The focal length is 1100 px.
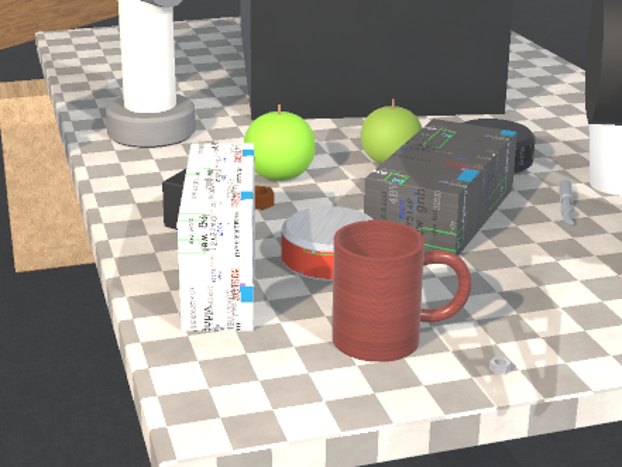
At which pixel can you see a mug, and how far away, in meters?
(385, 289), 0.797 meters

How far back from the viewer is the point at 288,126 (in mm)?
1093

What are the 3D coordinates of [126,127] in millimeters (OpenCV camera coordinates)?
(-203, -116, 1198)

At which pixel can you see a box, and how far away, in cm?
(444, 182), 96.8 cm

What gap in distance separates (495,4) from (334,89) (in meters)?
0.206

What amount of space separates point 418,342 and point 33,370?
124.9 centimetres

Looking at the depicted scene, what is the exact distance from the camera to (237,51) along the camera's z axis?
1.550 m

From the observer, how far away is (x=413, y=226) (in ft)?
3.198

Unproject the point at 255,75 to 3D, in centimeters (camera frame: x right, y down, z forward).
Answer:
(-6.3, -18.3, 126.7)

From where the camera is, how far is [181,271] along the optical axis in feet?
2.736

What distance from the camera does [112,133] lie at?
121.7cm

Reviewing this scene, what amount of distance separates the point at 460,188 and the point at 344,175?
208 mm

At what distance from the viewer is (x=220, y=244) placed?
2.708 feet

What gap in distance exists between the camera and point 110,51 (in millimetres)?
1548

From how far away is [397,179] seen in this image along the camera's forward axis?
38.29 inches
